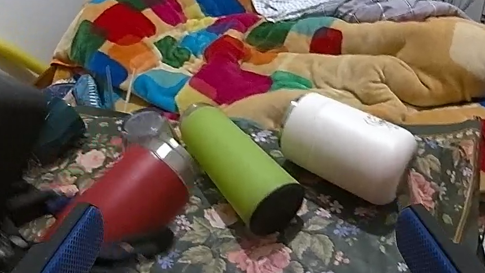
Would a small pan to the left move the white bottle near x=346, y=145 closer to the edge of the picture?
yes
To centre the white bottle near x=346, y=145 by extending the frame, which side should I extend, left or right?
right
